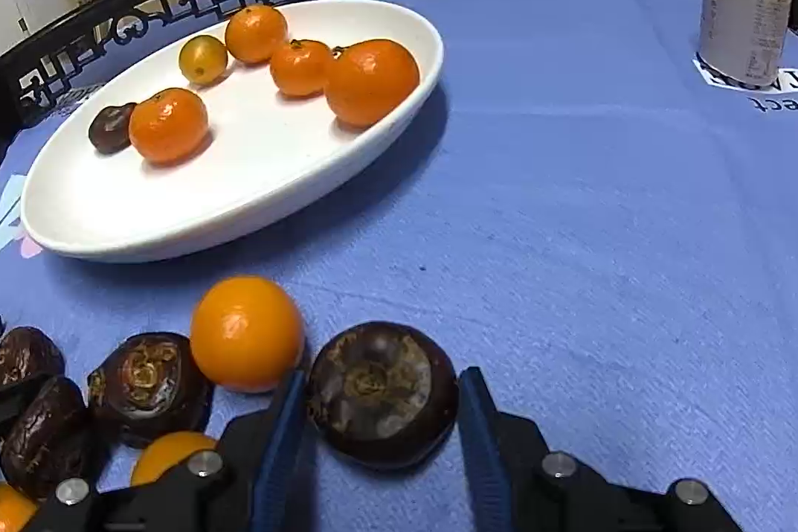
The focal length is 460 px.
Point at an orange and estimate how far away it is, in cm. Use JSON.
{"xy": [245, 327], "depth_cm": 12.6}
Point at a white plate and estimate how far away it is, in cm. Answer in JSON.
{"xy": [274, 152], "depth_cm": 21.9}
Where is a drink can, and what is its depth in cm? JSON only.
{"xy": [737, 28], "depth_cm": 19.0}
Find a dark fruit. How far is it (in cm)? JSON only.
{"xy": [381, 394], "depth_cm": 11.4}
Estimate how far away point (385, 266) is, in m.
0.169
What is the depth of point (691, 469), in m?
0.098
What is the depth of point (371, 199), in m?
0.194
